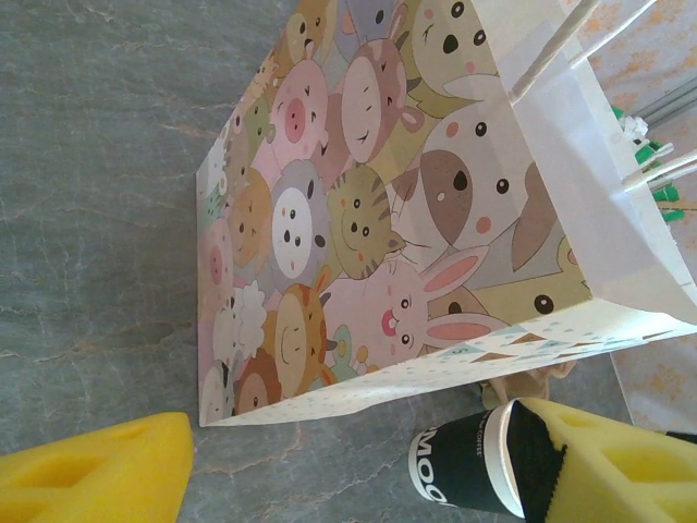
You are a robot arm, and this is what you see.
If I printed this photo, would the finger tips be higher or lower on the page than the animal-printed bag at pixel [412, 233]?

Lower.

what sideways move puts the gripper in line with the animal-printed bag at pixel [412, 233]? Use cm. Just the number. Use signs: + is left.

-2.3

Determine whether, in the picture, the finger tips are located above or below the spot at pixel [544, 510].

Above.

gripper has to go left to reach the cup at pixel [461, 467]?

Nope.

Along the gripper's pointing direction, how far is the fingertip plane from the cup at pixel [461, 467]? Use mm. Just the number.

163

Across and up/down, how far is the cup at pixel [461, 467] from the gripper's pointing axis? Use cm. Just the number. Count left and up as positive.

[-8.9, -21.9]

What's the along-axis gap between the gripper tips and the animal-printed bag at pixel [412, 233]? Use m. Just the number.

0.079

